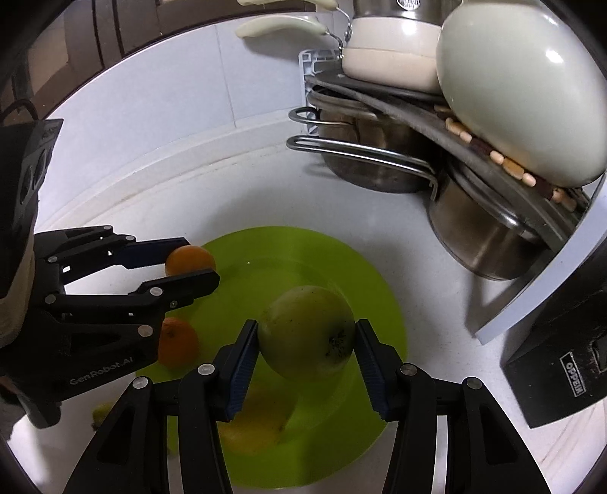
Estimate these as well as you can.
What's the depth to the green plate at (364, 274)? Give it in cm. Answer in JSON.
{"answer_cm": 18.6}
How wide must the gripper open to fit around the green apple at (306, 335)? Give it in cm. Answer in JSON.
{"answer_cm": 4.7}
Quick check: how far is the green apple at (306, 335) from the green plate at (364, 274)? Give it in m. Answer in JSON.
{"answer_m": 0.105}
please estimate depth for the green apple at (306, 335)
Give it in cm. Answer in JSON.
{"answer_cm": 9.4}
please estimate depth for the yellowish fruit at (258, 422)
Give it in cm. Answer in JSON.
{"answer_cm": 10.1}
